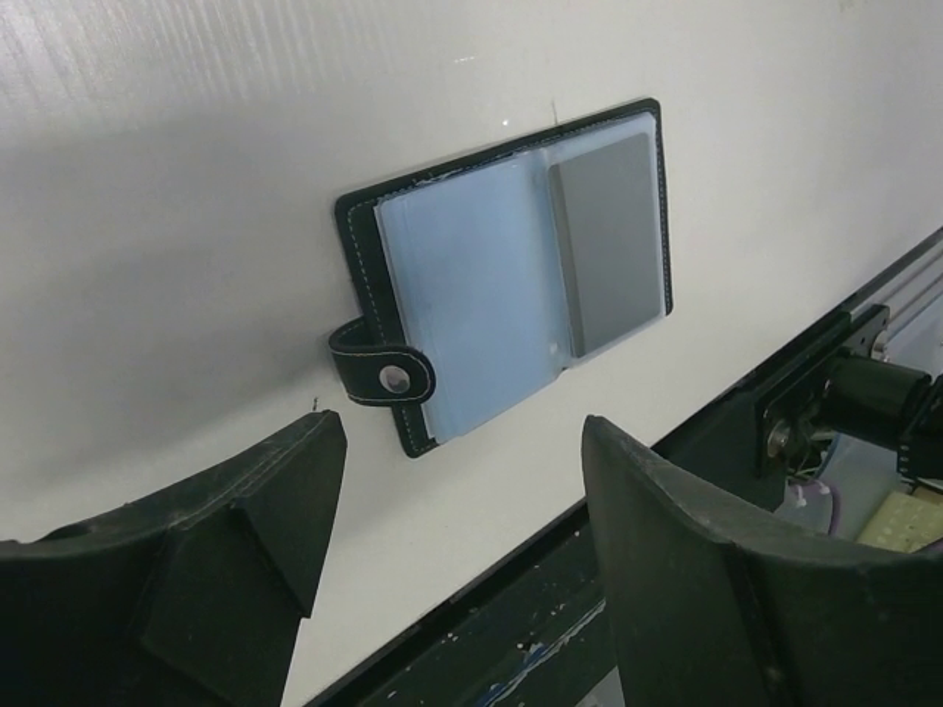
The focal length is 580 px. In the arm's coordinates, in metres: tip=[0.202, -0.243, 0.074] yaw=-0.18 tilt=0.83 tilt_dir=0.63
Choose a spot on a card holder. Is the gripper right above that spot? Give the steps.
Card holder: at (509, 261)
Where the gripper would land: (404, 388)
Offset right in the picture ≈ 0.061 m
Offset up in the picture ≈ 0.028 m
Picture right, in the arm's axes = (cos(yaw), sin(yaw)) = (cos(-0.18), sin(-0.18)) = (0.984, -0.179)
Picture up, in the arm's axes = (-sin(yaw), cos(yaw)) = (0.179, 0.984)
Move = offset right × picture right + offset up × picture up = 0.061 × (0.984, -0.179) + 0.028 × (0.179, 0.984) = (0.065, 0.017) m
Goal = tip + move = (0.202, -0.243) + (0.065, 0.017) = (0.267, -0.226) m
Distance to move = √(0.065² + 0.017²) = 0.067 m
Lined up (within 0.02 m)? 0.067 ≥ 0.02, so no
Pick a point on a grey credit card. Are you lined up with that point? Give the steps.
Grey credit card: at (604, 190)
Where the gripper would land: (404, 388)
Offset right in the picture ≈ 0.111 m
Offset up in the picture ≈ 0.053 m
Picture right, in the arm's axes = (cos(yaw), sin(yaw)) = (cos(-0.18), sin(-0.18)) = (0.984, -0.179)
Picture up, in the arm's axes = (-sin(yaw), cos(yaw)) = (0.179, 0.984)
Move = offset right × picture right + offset up × picture up = 0.111 × (0.984, -0.179) + 0.053 × (0.179, 0.984) = (0.119, 0.032) m
Goal = tip + move = (0.202, -0.243) + (0.119, 0.032) = (0.321, -0.211) m
Distance to move = √(0.119² + 0.032²) = 0.123 m
Lined up (within 0.02 m)? 0.123 ≥ 0.02, so no
